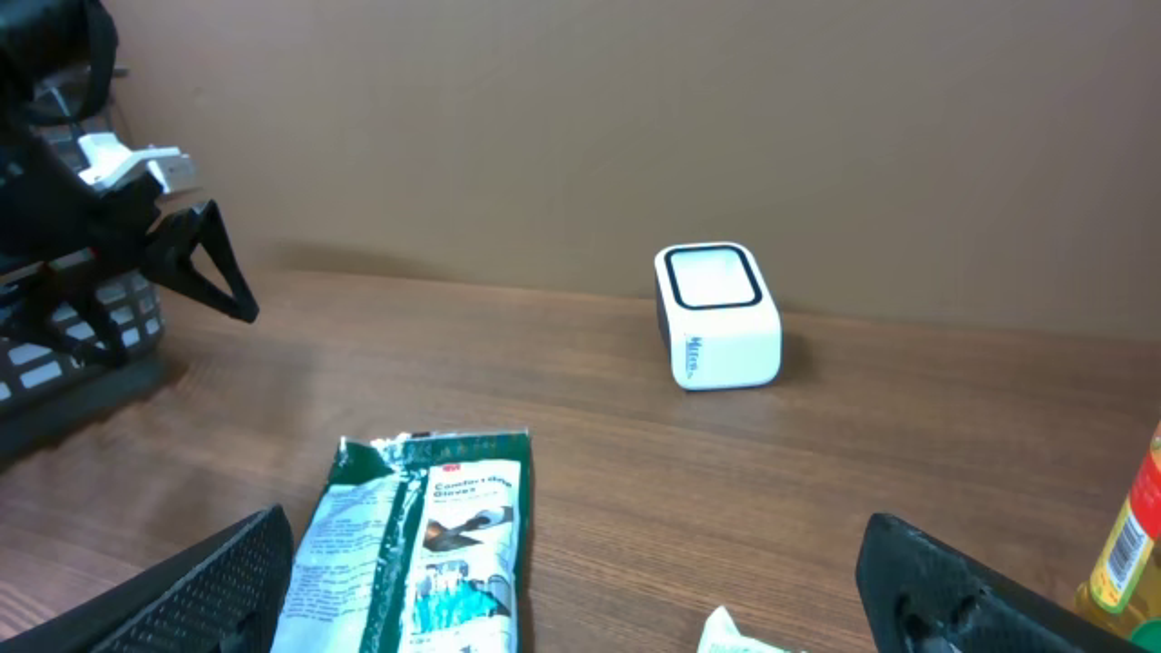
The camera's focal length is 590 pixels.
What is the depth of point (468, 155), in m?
0.676
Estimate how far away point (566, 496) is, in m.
0.378
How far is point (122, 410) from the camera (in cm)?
51.6
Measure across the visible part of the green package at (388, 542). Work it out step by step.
Real size ≈ 13.0 cm
Opposite edges: (303, 542), (526, 542)
Size in pixels = 526 − 303 = 223 px
